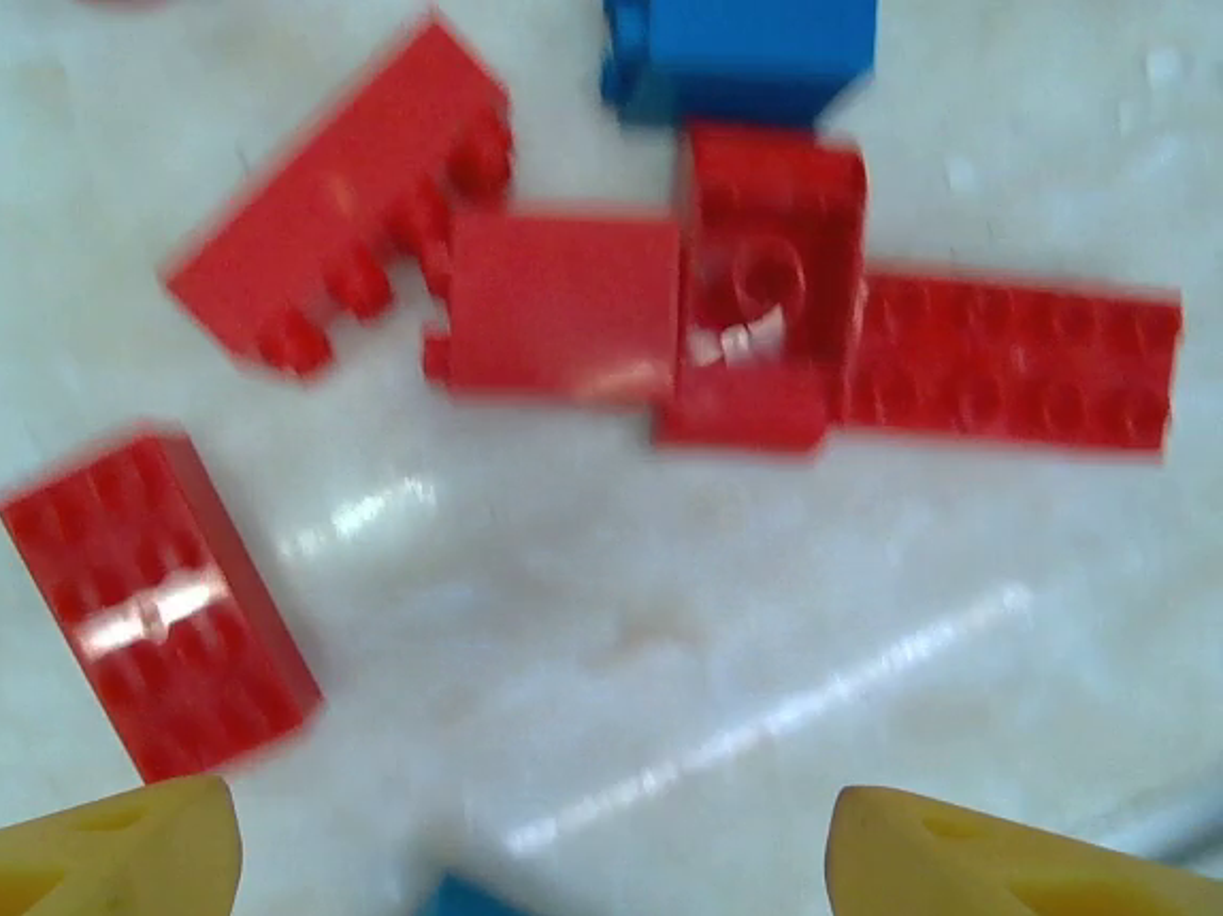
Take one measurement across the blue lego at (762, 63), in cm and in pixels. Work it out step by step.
True span ≈ 4.5 cm
Opposite edges: (606, 63), (872, 63)
Span in pixels = 872 - 606 = 266 px
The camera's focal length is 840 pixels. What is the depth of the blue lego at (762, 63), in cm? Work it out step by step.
Depth = focal length · true span / span in pixels = 840 · 4.5 / 266 = 14.2 cm
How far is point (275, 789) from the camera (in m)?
0.174
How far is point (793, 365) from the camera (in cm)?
15.2
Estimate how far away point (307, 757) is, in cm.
17.3
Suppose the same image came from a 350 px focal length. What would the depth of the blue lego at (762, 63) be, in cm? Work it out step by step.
Depth = focal length · true span / span in pixels = 350 · 4.5 / 266 = 5.9 cm
